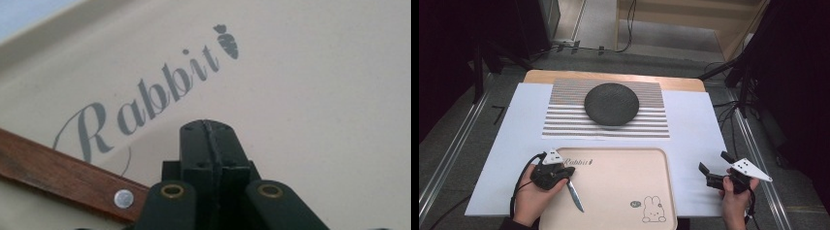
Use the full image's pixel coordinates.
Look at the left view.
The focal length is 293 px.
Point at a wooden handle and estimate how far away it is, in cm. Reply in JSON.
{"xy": [39, 167], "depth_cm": 9.7}
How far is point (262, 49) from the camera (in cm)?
13.8
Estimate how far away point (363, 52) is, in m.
0.145
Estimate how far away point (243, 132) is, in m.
0.120
